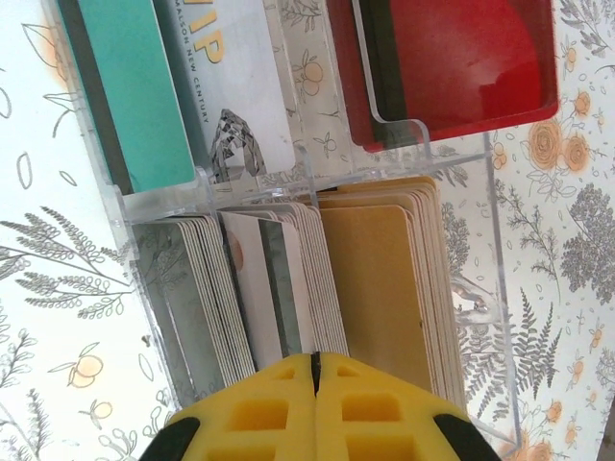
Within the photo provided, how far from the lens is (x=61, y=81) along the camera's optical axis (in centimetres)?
14.0

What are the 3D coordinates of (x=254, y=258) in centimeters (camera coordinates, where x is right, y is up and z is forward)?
(-1.6, -0.8, 11.0)

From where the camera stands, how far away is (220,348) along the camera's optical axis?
0.387 ft

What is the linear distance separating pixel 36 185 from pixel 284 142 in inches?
3.98

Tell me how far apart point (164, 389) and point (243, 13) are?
0.502ft

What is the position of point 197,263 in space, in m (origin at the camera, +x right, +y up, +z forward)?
(-0.034, -0.010, 0.113)

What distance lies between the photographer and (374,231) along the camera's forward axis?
100 millimetres

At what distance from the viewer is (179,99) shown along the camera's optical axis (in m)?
0.120

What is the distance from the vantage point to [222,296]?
4.57 inches

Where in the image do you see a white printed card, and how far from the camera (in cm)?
(241, 77), 10.9 cm

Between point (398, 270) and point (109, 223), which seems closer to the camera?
point (398, 270)

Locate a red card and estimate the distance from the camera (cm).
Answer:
(451,66), 9.8 cm

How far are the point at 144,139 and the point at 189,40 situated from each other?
3.5 cm

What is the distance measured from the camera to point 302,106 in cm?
18.5

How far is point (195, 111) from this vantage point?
0.392 feet

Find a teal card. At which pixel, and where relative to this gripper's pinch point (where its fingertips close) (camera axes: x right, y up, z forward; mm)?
(135, 86), offset (-58, 82, 27)

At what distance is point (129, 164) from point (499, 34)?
0.399 feet

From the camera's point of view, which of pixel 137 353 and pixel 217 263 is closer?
pixel 217 263

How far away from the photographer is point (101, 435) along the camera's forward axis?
156 mm

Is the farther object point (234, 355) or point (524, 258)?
point (524, 258)
